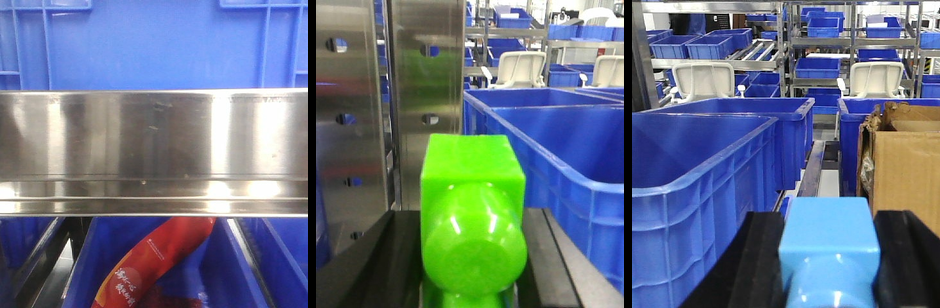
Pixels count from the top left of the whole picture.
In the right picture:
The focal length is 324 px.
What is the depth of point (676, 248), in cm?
26.0
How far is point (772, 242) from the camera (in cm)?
9.2
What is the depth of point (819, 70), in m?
2.910
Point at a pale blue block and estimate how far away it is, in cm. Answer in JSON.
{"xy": [827, 226], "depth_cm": 10.0}
